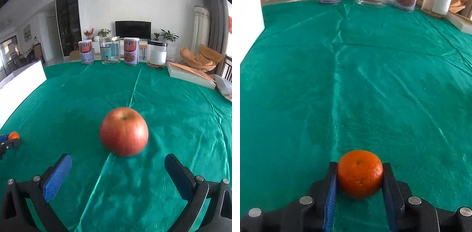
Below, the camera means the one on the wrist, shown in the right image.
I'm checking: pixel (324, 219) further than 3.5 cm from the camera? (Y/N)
Y
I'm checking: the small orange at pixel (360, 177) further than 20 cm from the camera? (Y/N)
N
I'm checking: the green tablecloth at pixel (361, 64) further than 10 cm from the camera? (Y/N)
Y
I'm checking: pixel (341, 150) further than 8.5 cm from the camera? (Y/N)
Y
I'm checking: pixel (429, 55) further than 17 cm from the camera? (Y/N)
Y
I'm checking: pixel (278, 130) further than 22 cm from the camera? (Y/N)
N
